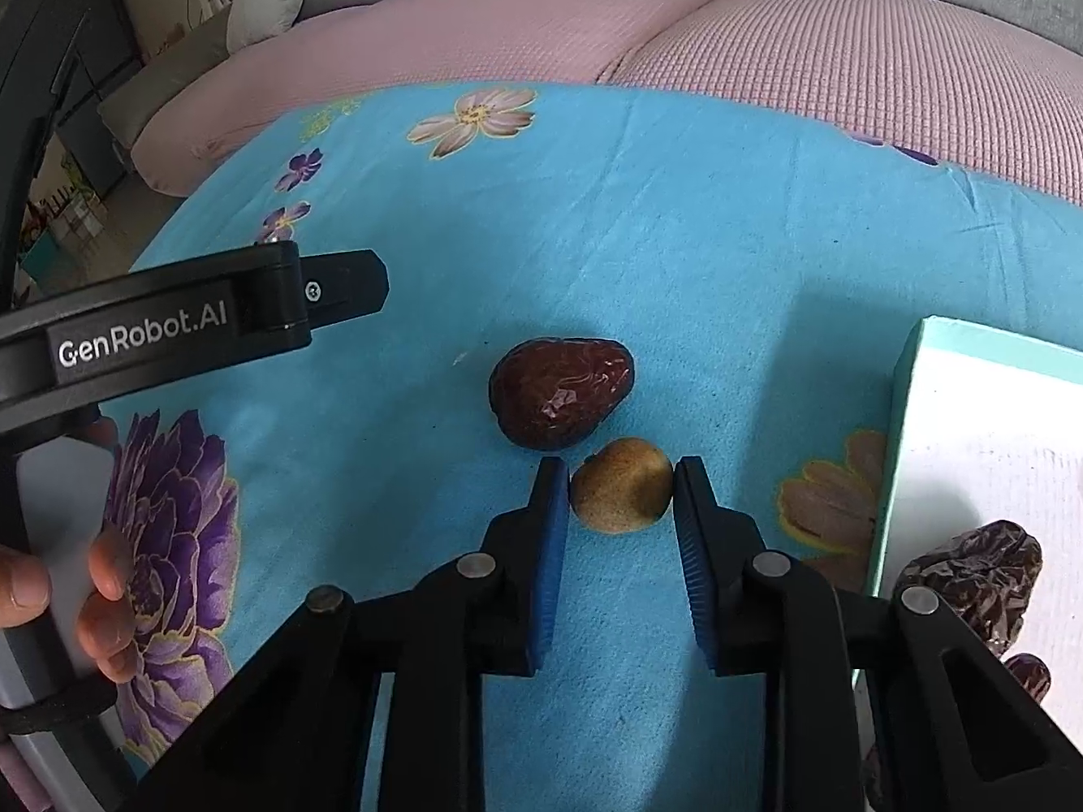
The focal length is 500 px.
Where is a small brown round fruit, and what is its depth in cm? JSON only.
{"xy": [619, 490], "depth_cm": 11.2}
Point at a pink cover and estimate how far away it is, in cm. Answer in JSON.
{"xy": [552, 22], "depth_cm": 41.2}
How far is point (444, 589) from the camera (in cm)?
6.9
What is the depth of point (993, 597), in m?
0.074
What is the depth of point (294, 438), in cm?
16.1
